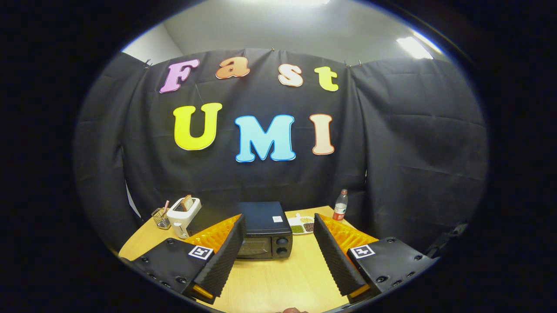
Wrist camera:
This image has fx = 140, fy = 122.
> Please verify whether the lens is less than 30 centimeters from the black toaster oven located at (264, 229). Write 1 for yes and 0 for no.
0
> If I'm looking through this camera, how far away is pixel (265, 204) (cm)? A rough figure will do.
approx. 55 centimeters
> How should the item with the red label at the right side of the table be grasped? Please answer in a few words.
Gently around its sides, keeping it upright
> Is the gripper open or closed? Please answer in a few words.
The gripper is open.
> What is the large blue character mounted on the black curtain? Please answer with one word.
M
